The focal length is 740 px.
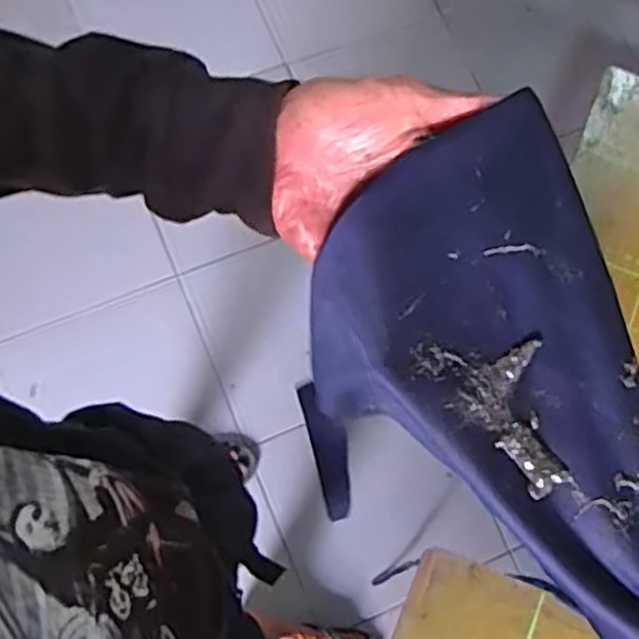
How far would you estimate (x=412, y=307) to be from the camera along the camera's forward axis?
33.3 centimetres

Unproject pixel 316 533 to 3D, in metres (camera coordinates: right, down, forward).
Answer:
(0.007, 0.428, 1.485)

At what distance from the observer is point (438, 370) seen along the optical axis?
0.33 metres

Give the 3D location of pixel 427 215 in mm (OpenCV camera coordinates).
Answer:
(52, -47, 338)

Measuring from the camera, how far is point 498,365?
327 millimetres

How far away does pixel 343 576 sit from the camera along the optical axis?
142.1 centimetres

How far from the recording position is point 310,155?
14.08 inches

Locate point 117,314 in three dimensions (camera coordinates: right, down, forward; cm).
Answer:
(-38.0, -0.5, 156.8)

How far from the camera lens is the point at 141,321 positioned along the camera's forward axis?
5.156 ft

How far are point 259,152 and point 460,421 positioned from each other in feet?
0.52

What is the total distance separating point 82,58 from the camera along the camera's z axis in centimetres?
37.5

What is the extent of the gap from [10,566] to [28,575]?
0.01 meters

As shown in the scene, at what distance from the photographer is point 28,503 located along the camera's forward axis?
379mm

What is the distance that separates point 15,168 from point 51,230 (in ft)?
3.97

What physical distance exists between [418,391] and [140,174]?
0.17 m

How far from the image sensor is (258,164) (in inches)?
14.41

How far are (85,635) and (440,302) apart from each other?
23.7 cm
